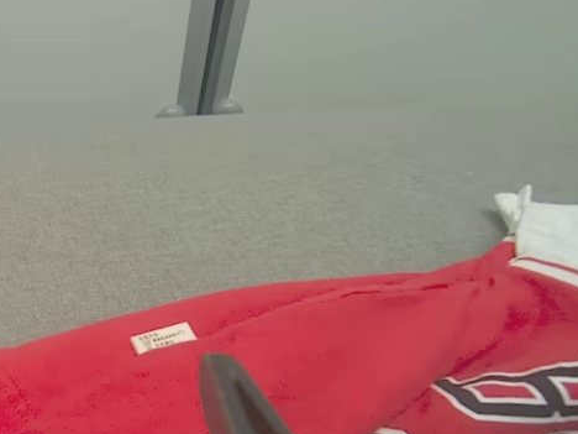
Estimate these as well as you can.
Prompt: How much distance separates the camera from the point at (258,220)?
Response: Close to 0.348 meters.

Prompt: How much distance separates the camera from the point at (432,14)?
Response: Close to 0.840 meters.

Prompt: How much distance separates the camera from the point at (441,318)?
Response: Close to 0.262 meters.

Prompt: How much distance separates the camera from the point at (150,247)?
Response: Close to 0.307 meters.

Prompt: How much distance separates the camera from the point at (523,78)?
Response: Close to 0.957 meters.

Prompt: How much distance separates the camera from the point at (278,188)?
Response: Close to 0.381 meters.

